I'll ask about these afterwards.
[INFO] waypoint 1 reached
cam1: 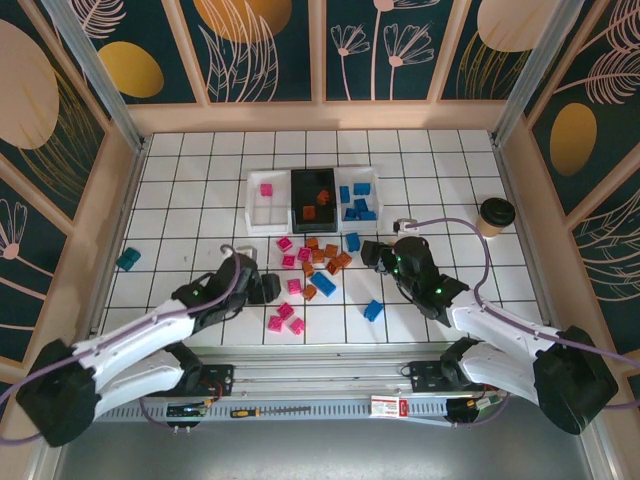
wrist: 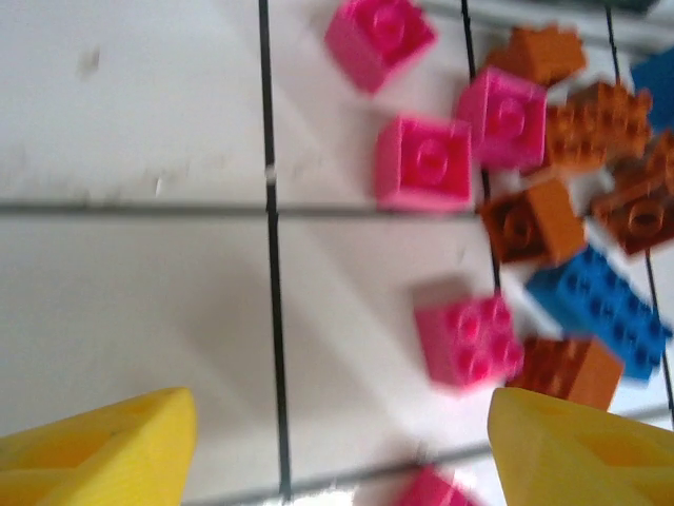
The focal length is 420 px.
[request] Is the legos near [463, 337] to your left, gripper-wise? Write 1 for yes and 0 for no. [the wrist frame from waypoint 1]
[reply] 0
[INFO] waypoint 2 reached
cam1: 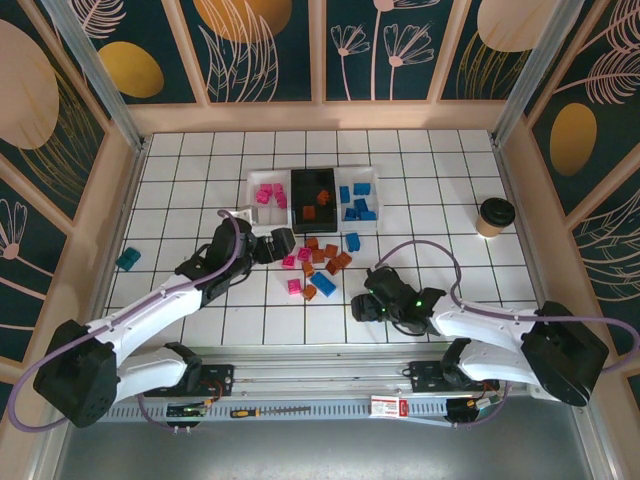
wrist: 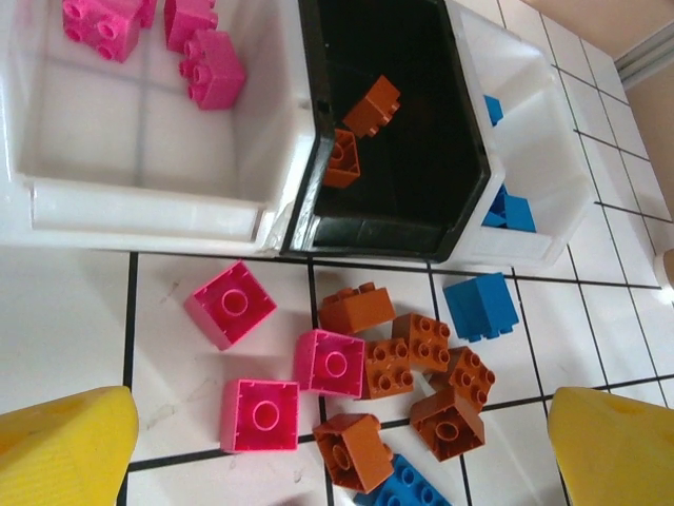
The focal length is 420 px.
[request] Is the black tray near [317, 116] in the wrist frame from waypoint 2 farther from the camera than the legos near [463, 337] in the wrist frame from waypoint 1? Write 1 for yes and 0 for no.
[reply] 1
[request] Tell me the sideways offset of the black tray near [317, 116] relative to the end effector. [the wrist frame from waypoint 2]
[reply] left 0.4 inches
